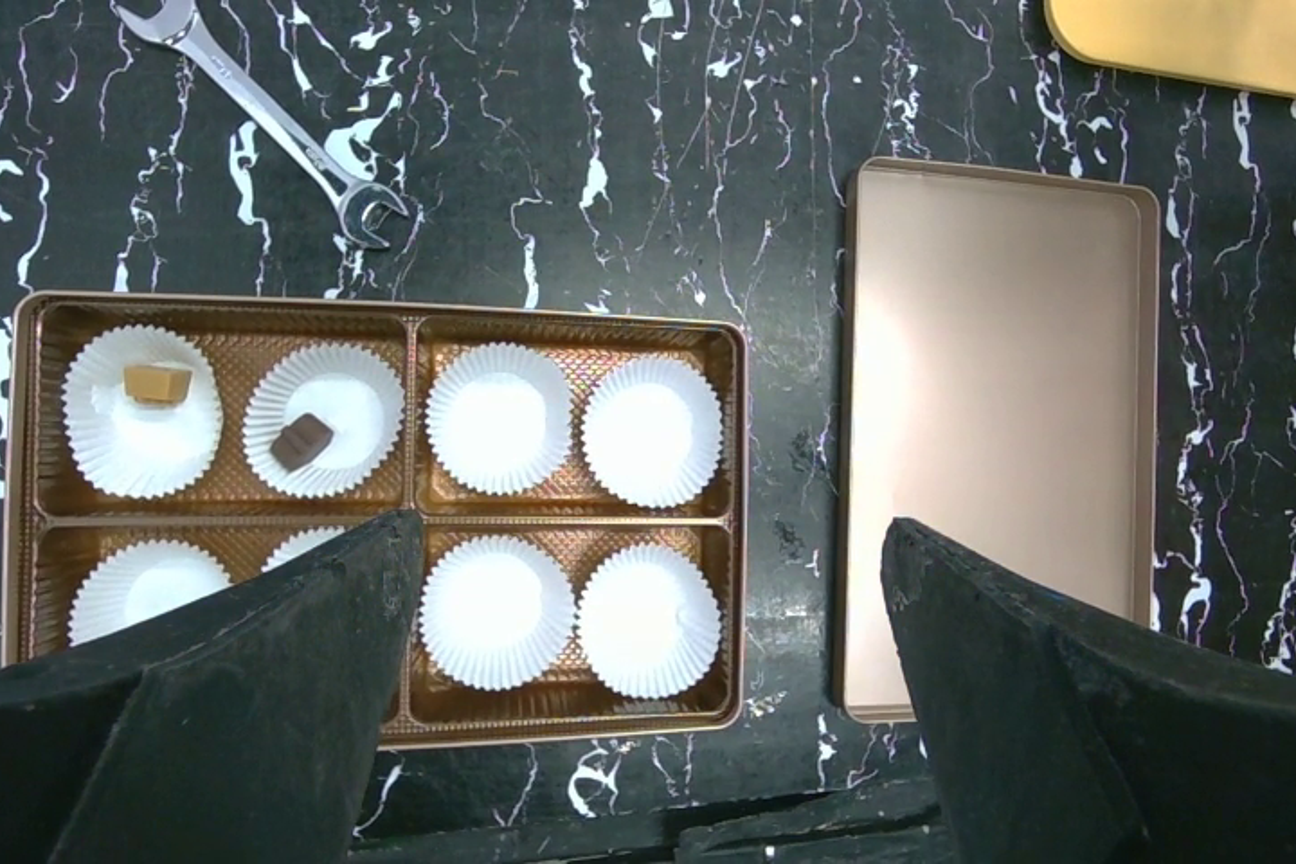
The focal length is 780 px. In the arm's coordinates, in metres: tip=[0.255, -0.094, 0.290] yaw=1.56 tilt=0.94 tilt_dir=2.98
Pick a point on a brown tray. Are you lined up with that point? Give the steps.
Brown tray: at (227, 513)
Where the gripper would land, going straight down: (554, 495)
Gap right in the picture ≈ -0.155 m
Gap up in the picture ≈ -0.008 m
Picture right, in the arm's axes = (cos(yaw), sin(yaw)) = (cos(1.56), sin(1.56)) = (0.011, 1.000)
Picture up, in the arm's axes = (-sin(yaw), cos(yaw)) = (-1.000, 0.011)
Move = gap right · picture right + gap up · picture up = -0.155 · (0.011, 1.000) + (-0.008) · (-1.000, 0.011) = (0.006, -0.155) m
Goal = tip + move = (0.255, -0.094) + (0.006, -0.155) = (0.261, -0.249) m
Length of the move = √(0.006² + (-0.155)²) = 0.155 m
Lined up (within 0.02 m)? 0.155 ≥ 0.02, so no
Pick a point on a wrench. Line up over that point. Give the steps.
Wrench: at (317, 162)
Where the gripper would land, going straight down: (554, 495)
Gap right in the picture ≈ -0.122 m
Gap up in the picture ≈ 0.170 m
Picture right, in the arm's axes = (cos(yaw), sin(yaw)) = (cos(1.56), sin(1.56)) = (0.011, 1.000)
Picture up, in the arm's axes = (-sin(yaw), cos(yaw)) = (-1.000, 0.011)
Move = gap right · picture right + gap up · picture up = -0.122 · (0.011, 1.000) + 0.170 · (-1.000, 0.011) = (-0.171, -0.120) m
Goal = tip + move = (0.255, -0.094) + (-0.171, -0.120) = (0.084, -0.214) m
Length of the move = √((-0.171)² + (-0.120)²) = 0.209 m
Lined up before the move (within 0.02 m)? 0.209 ≥ 0.02, so no
